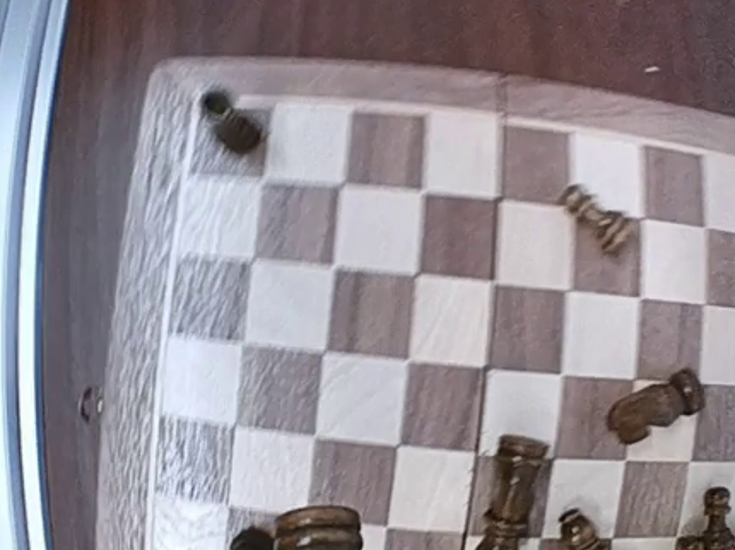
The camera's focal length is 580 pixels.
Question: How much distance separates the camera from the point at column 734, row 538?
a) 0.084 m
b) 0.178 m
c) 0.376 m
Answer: b) 0.178 m

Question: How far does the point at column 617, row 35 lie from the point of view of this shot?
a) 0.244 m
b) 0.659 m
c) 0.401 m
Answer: a) 0.244 m

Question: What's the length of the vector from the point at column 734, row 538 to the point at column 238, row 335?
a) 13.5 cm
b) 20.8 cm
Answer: b) 20.8 cm

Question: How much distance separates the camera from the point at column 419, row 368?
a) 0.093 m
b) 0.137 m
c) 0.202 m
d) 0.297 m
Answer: c) 0.202 m

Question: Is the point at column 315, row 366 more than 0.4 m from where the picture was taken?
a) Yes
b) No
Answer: b) No

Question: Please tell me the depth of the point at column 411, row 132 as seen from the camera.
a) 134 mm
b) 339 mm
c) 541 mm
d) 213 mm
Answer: d) 213 mm

